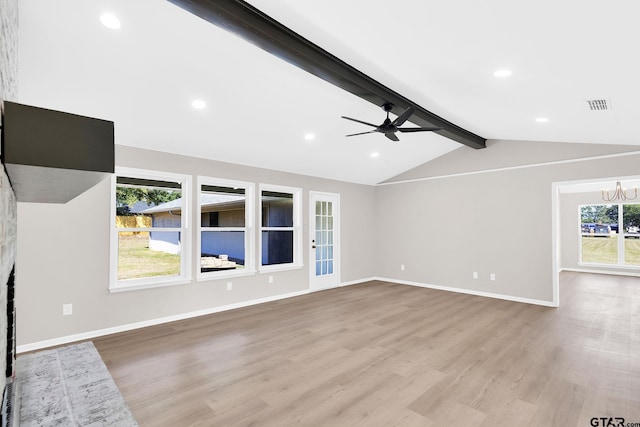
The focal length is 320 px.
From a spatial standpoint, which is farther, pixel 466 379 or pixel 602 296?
pixel 602 296

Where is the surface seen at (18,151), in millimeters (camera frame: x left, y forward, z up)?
(1109, 1164, 228)

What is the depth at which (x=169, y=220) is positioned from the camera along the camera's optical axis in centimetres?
489

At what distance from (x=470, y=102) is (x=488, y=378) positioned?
3177 millimetres

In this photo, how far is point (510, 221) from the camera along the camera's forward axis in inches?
237

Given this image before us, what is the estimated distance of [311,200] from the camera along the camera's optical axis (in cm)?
682

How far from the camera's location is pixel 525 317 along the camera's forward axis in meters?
4.79

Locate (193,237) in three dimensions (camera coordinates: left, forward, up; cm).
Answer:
(198, 494, -37)

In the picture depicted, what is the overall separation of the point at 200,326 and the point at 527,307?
17.4ft

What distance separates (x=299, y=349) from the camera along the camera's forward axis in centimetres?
360

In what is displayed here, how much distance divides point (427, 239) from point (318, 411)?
5.46 m

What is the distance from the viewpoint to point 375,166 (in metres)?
7.00

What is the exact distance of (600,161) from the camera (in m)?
5.08

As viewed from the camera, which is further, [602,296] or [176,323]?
[602,296]

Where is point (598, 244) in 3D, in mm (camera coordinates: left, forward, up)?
(-8064, 9164, -898)

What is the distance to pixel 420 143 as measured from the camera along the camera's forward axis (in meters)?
6.17

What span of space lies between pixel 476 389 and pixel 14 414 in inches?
129

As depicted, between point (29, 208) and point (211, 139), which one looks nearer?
point (29, 208)

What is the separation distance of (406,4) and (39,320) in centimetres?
488

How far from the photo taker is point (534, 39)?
228cm

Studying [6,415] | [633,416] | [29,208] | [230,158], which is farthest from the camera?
[230,158]

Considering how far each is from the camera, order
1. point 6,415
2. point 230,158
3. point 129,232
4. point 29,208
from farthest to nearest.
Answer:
1. point 230,158
2. point 129,232
3. point 29,208
4. point 6,415

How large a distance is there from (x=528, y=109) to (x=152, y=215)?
5.29 meters
